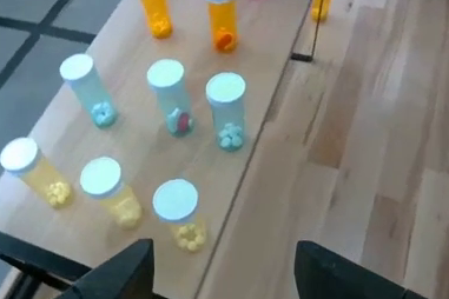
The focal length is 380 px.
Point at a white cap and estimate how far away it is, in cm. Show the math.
Position in the image: (175, 199)
Edge pixels: (153, 201), (197, 201)
Apparent size = 197 - 153 = 44 px
Actual size ~ 2.6 cm
Depth = focal length * actual size / apparent size = 380 * 2.6 / 44 = 22.5 cm
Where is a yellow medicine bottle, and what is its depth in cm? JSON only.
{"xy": [25, 164], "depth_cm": 25.0}
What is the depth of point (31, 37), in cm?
199.1
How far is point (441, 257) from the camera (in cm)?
38.3
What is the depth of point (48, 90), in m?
1.801
